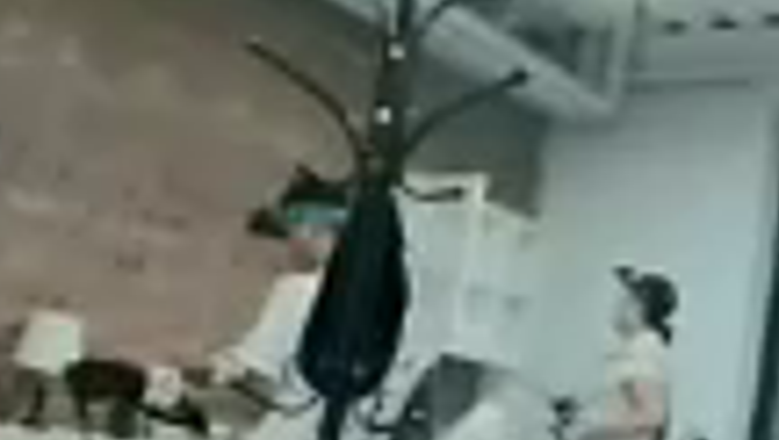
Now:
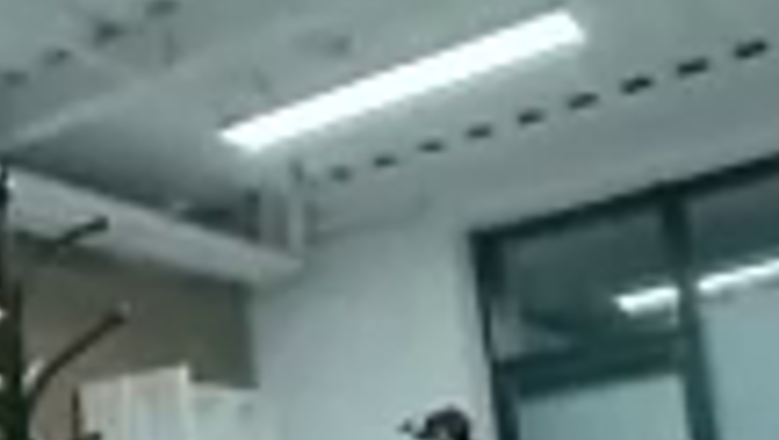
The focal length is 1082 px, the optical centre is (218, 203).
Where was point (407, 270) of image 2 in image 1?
[715, 140]
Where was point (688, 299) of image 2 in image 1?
out of view
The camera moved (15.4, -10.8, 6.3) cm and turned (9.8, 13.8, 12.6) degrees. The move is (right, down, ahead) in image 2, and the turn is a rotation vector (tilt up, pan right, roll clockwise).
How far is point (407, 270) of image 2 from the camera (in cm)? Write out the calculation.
In image 1: (715, 140)
Lens distortion: too large to triangulate
Depth ≈ 449.1 cm
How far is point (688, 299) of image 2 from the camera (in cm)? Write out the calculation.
In image 1: out of view, so can't triangulate
Depth ≈ 395.7 cm
